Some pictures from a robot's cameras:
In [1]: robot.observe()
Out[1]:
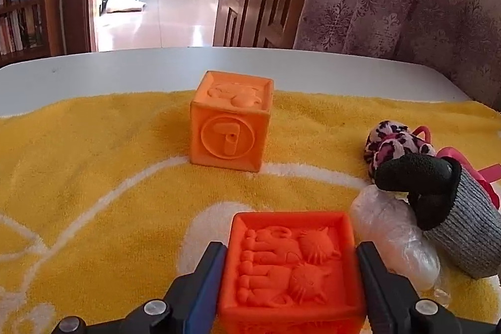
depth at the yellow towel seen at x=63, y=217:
154 mm
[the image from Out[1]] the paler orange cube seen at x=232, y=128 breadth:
54 mm
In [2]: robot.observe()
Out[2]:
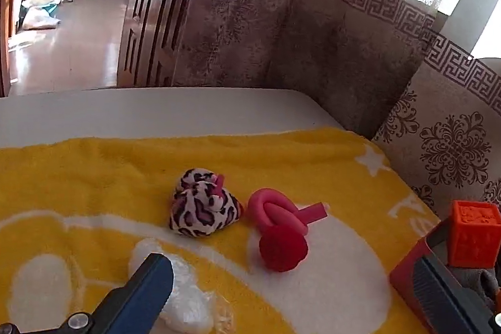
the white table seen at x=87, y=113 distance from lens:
328 mm
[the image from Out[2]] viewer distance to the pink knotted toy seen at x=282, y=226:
248 mm
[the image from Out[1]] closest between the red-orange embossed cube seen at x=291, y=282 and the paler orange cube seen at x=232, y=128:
the red-orange embossed cube
